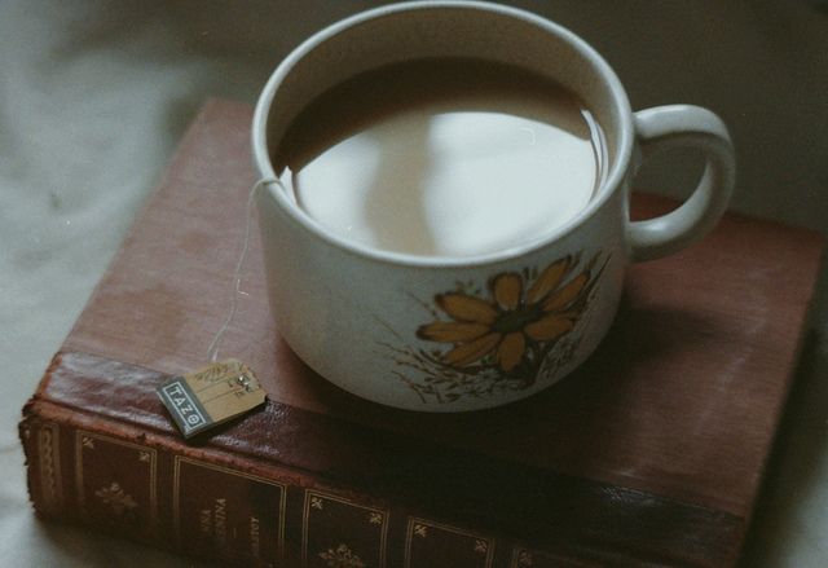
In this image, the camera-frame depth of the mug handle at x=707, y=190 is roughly 54.4 centimetres.
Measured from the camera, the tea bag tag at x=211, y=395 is 54.0 centimetres away.
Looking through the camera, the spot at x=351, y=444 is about 53.4 centimetres away.
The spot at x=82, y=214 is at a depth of 66.4 centimetres.
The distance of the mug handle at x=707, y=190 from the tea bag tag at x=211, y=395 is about 14.9 centimetres.
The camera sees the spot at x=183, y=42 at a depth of 71.5 centimetres.
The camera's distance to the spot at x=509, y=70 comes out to 56.3 centimetres.
